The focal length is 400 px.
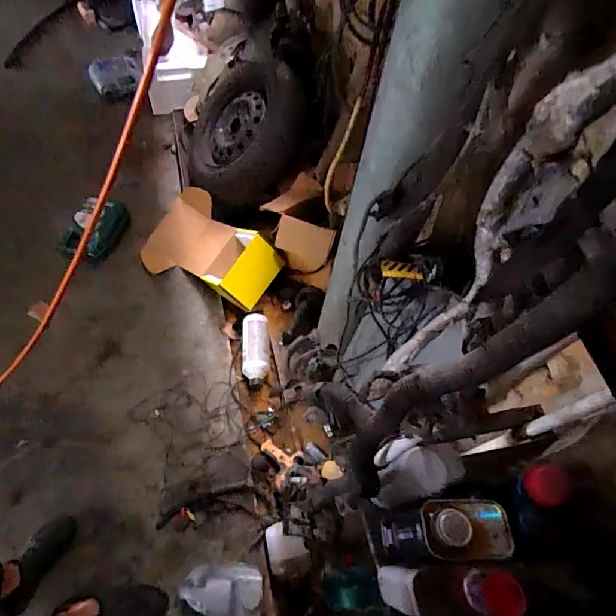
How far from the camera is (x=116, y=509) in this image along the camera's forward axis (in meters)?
1.09

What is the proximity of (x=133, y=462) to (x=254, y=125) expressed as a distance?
4.152 ft

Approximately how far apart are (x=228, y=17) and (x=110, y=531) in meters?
2.15

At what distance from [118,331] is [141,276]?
25.2 centimetres

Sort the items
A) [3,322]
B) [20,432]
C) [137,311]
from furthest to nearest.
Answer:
[3,322]
[137,311]
[20,432]

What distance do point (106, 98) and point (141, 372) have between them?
1.72 m

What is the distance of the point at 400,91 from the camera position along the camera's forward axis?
682 mm

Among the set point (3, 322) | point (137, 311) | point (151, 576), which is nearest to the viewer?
point (151, 576)

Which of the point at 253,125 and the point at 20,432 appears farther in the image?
the point at 253,125

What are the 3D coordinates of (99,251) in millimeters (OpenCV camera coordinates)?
(-873, -233, 1623)

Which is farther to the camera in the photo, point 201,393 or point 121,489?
point 201,393

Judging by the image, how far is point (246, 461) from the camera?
1212mm

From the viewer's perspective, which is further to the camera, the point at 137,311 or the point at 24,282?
the point at 24,282

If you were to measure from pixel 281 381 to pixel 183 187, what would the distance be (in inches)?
34.39

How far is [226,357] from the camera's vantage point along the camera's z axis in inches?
56.04

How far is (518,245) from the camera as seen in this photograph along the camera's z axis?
250mm

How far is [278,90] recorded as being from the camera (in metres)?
1.56

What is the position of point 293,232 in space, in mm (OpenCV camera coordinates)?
(-53, -242, 1380)

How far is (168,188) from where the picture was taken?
175.6 centimetres

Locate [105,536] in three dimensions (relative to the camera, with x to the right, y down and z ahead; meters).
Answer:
(-0.589, 0.670, 1.055)

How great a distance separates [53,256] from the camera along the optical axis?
198.3 centimetres

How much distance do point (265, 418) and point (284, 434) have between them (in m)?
0.09

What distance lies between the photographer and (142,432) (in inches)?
48.94
